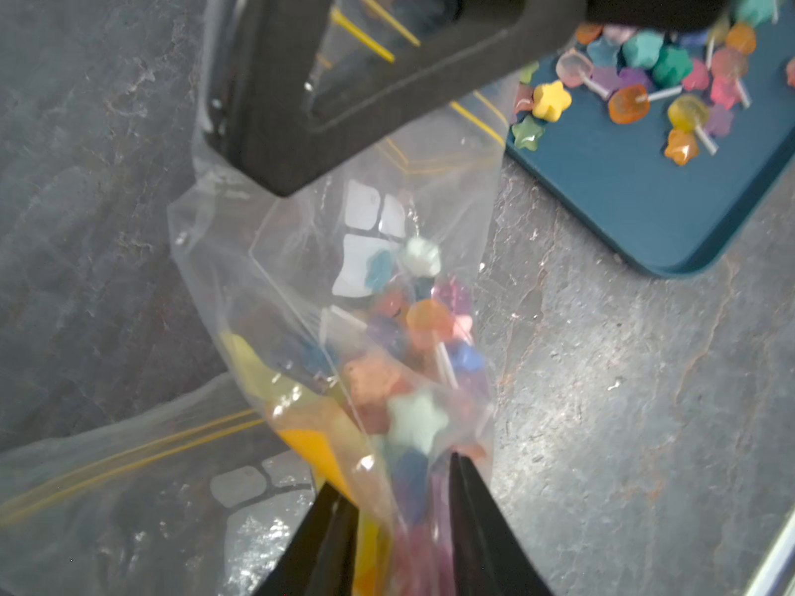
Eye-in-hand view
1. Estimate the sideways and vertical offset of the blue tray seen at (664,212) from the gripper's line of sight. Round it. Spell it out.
right: seventeen centimetres / up: three centimetres
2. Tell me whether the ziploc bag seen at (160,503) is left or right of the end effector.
left
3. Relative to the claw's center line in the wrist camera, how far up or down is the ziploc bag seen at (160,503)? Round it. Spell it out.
down: nine centimetres
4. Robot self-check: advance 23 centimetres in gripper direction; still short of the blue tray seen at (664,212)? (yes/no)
no
